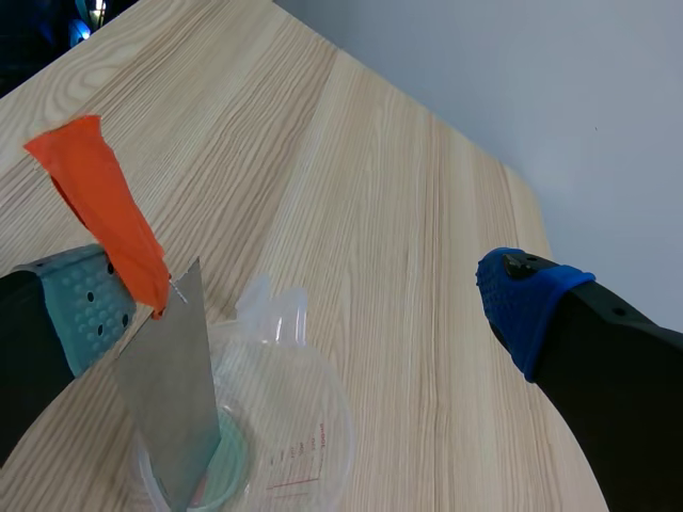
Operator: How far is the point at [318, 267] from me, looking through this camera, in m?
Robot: ~0.352 m
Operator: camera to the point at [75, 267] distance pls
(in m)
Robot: ~0.085 m
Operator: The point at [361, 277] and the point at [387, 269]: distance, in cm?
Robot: ~3.7 cm
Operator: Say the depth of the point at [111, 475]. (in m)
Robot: ~0.201 m
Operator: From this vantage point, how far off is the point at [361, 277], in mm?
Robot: ~372 mm
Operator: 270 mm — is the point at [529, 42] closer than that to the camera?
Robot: nope
